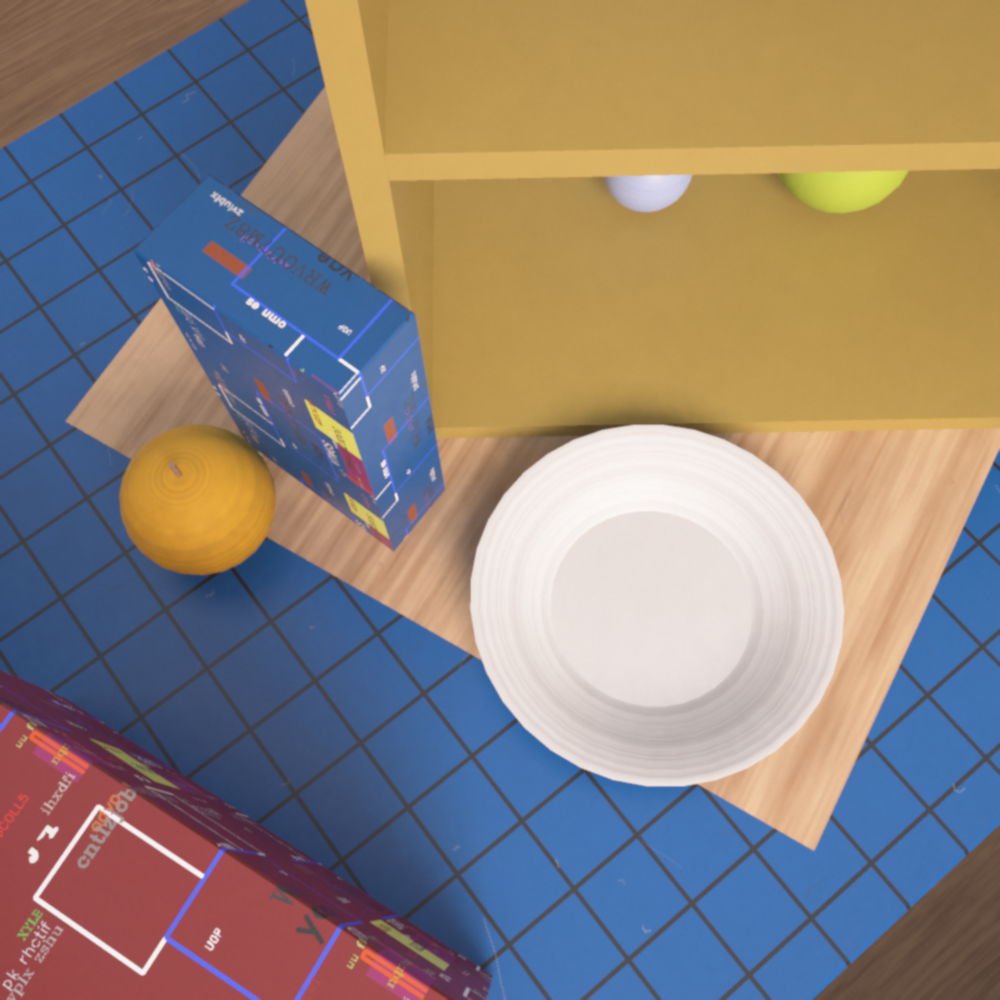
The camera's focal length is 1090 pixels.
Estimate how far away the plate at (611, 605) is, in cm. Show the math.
Real size ≈ 15.3 cm
Edge pixels: (471, 605), (842, 605)
Size in pixels = 842 − 471 = 371 px
Distance = focal length × real size / size in pixels = 1090 × 15.3 / 371 = 45.0 cm
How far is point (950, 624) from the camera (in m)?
0.467
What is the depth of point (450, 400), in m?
0.492
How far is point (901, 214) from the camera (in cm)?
52.3
